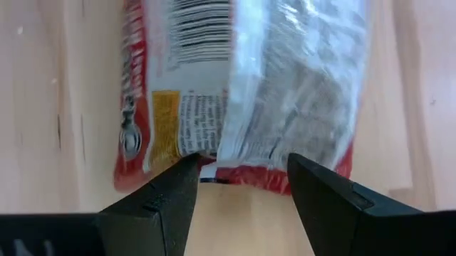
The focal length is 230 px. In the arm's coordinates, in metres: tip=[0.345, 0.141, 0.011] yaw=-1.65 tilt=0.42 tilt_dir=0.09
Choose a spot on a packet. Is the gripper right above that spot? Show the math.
Packet: pixel (242, 85)
Going straight down, the gripper lands at: (250, 167)
Gap right in the image ≈ -0.004 m
Gap up in the image ≈ 0.034 m
Image right, in the arm's axes = (cos(yaw), sin(yaw)) = (cos(-1.65), sin(-1.65)) = (-0.079, -0.997)
Image up, in the arm's axes = (-sin(yaw), cos(yaw)) = (0.997, -0.079)
Move = gap right × image right + gap up × image up = -0.004 × (-0.079, -0.997) + 0.034 × (0.997, -0.079) = (0.034, 0.001) m
Target = tip + move = (0.345, 0.141) + (0.034, 0.001) = (0.379, 0.142) m
Distance to move = √(0.034² + 0.001²) = 0.034 m
Lined up (within 0.02 m)? 0.034 ≥ 0.02, so no
